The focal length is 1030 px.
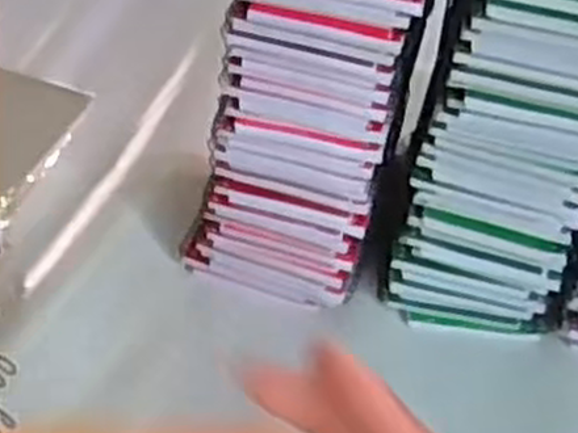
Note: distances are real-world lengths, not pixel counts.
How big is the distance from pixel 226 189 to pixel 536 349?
0.683 feet

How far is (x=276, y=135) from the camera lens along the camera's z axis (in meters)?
0.571

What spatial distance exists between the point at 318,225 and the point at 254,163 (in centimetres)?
5.3

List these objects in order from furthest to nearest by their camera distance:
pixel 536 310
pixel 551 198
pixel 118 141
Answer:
pixel 118 141, pixel 536 310, pixel 551 198

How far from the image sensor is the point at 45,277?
0.635 metres

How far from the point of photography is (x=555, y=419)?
602 millimetres

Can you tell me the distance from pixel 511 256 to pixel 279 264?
0.442ft

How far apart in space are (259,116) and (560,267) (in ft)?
0.625

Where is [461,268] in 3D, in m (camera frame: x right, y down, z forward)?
(0.102, 0.030, 0.625)

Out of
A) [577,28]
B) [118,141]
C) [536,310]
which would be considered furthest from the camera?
[118,141]

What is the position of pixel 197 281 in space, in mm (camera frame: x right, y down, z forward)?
(-58, 41, 651)

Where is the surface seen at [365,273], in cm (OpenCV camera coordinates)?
(4.8, 3.5, 65.7)

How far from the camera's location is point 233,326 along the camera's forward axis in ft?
2.041

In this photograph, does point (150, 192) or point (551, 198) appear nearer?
point (551, 198)

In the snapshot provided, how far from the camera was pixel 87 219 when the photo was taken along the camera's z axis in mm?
670

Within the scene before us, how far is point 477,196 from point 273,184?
114mm

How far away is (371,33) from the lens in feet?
1.730

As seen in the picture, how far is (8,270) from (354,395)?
40.4 centimetres

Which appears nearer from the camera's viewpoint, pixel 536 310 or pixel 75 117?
pixel 536 310

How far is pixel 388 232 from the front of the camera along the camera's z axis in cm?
64.0

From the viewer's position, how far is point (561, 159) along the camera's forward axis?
1.818ft

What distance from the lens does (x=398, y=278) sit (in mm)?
639

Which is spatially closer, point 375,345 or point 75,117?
point 375,345
